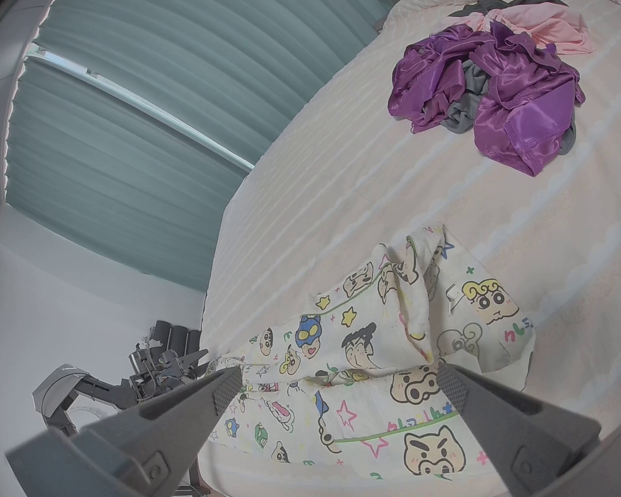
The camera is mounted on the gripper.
<question>Looking at this photo, what's the depth of point 513,214? No need to be exact. Spell it out.</question>
<answer>Fourteen centimetres</answer>
<question>For this image, determine the depth of point 430,305. No need to be exact. Spell it out.</question>
<answer>Seventeen centimetres</answer>
<question>Report the depth value at point 372,268. No need to be exact. Spell it out.</question>
<answer>Twenty-three centimetres</answer>
<question>Who is nearer to the camera, point 469,269 or point 164,143?</question>
<answer>Point 469,269</answer>
<question>I want the one farther from the camera, point 366,424 or point 355,155.</question>
<answer>Point 355,155</answer>
<question>I'm wondering how far point 430,305 is from point 164,143. No need to be exact. Spell it out.</question>
<answer>One hundred eighty-eight centimetres</answer>
<question>Measure point 366,424 to point 513,214, straight line. No need to be exact. Spell it out.</question>
<answer>Twenty-three centimetres</answer>
